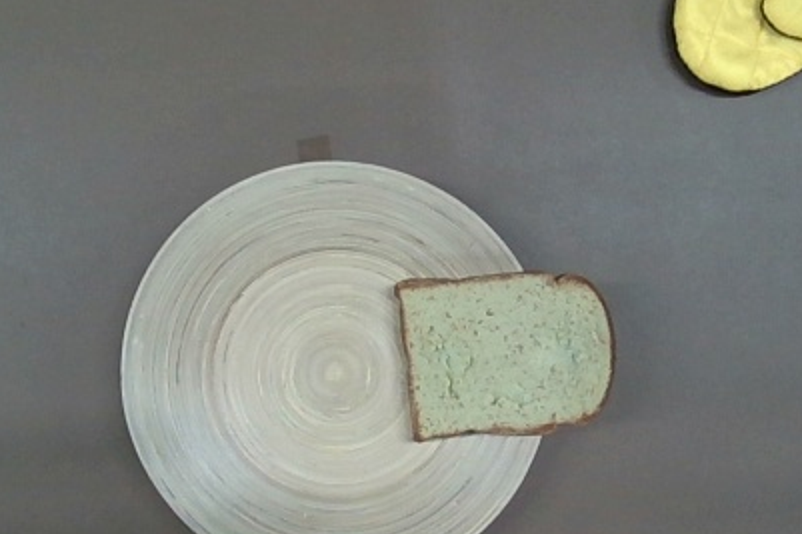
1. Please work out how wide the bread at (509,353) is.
Somewhere near 0.14m.
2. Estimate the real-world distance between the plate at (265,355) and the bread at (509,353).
approx 0.18m
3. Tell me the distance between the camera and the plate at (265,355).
Estimated at 0.57m.
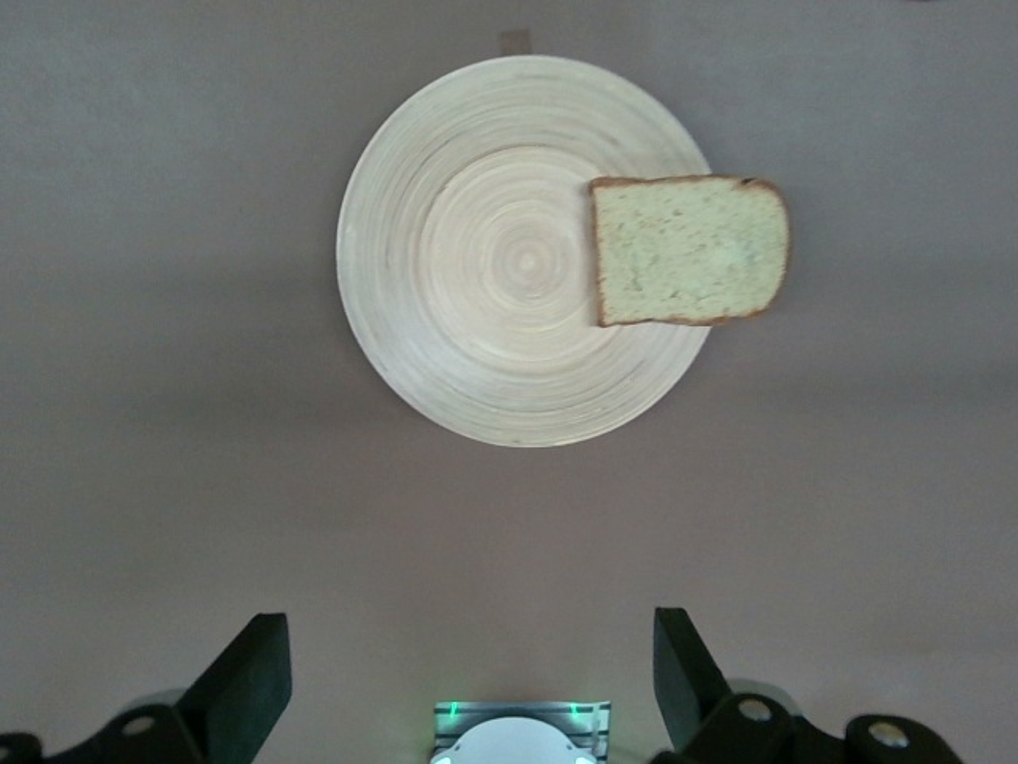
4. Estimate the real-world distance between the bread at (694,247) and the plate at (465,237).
approx 0.18m
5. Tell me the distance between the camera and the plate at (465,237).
Estimated at 0.50m.
